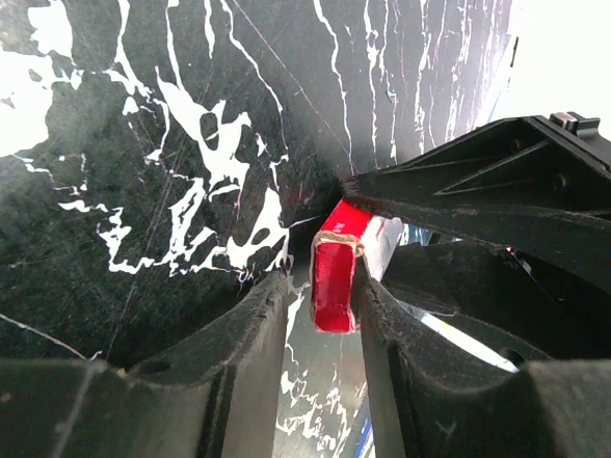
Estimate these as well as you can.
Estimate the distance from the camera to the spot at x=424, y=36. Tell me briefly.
Approximately 239 mm.
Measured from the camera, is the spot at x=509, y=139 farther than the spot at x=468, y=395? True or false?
True
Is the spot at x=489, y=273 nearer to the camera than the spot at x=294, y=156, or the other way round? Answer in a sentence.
The spot at x=294, y=156 is closest.
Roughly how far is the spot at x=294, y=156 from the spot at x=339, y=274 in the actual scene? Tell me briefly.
Estimated: 42 mm.
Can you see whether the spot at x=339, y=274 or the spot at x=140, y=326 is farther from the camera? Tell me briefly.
The spot at x=339, y=274, by depth.
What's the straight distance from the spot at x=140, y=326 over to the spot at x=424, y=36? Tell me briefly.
Approximately 211 mm.
